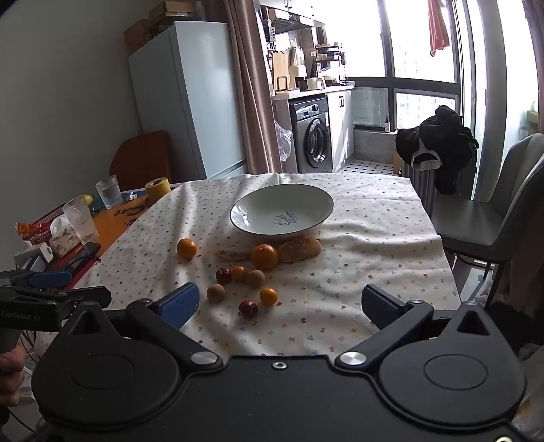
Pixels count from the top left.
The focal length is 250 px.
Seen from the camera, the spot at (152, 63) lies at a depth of 103.9 centimetres.
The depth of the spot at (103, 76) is 103.1 centimetres.
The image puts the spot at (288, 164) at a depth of 185.5 centimetres.
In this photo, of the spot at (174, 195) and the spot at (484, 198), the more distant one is the spot at (484, 198).
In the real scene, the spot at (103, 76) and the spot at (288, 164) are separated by 144.3 centimetres, point to point.
